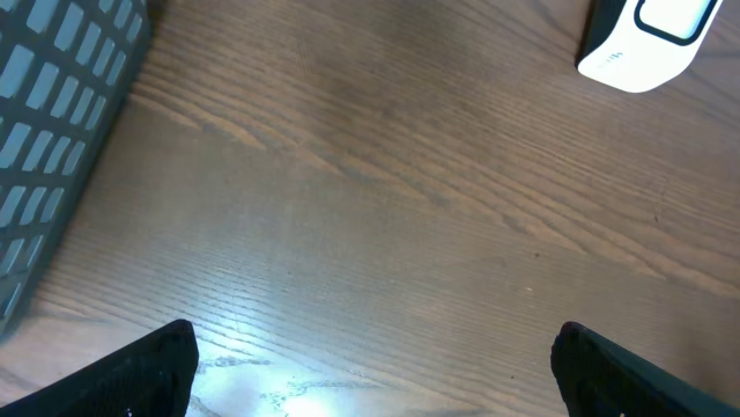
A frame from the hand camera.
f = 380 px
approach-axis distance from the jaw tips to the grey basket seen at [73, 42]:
16.7 centimeters
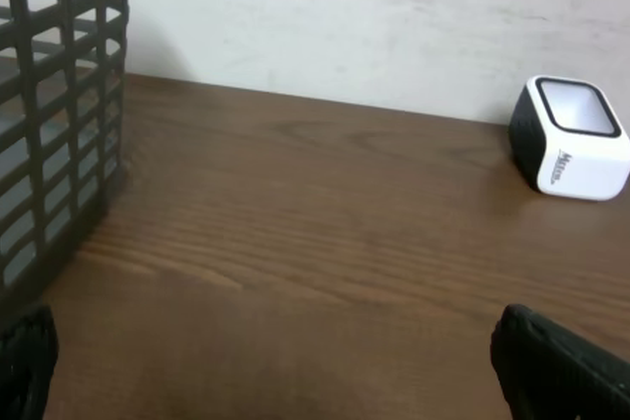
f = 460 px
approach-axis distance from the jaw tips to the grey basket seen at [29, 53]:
14.2 centimeters
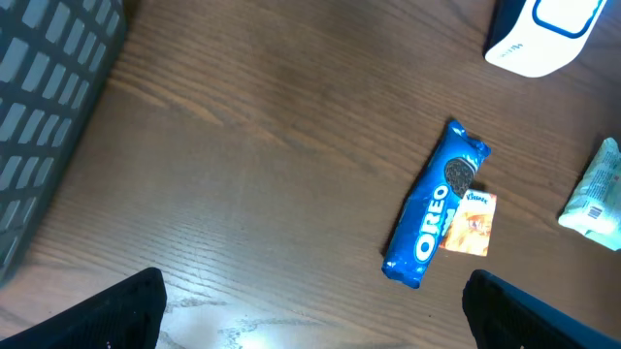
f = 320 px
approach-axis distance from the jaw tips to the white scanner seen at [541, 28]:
30.6 centimeters
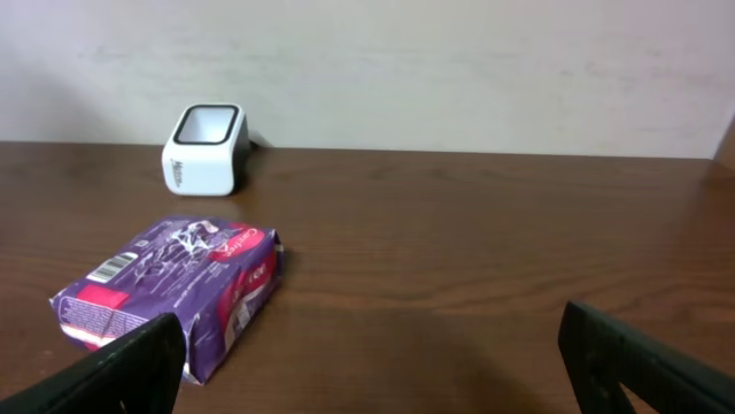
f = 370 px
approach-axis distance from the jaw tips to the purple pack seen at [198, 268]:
15.8 centimeters
